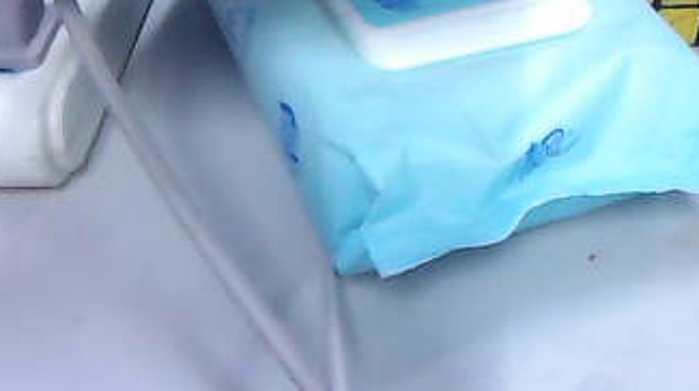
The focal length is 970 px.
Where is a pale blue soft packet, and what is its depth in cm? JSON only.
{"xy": [420, 164], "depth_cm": 23.7}
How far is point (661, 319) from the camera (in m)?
0.256
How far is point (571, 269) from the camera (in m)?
0.269
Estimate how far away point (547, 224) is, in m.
0.281
